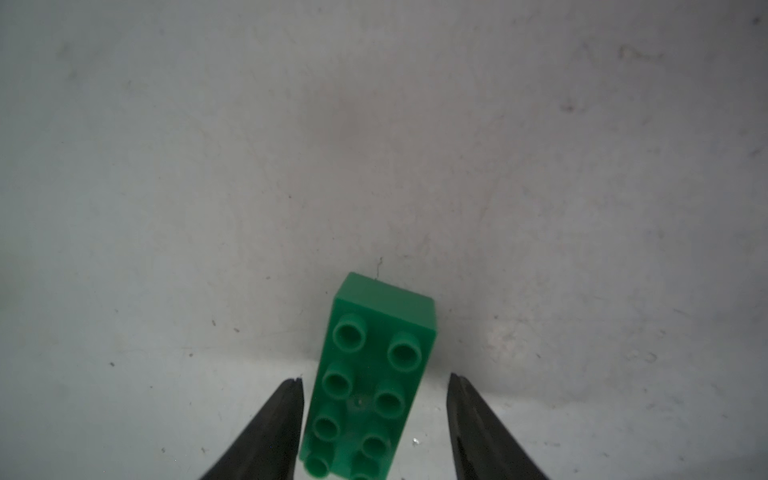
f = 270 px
The range from the camera to the dark green lego brick near column 381, row 333 is 0.08 m.
In image space, the end effector points at the dark green lego brick near column 381, row 333 after moving up.
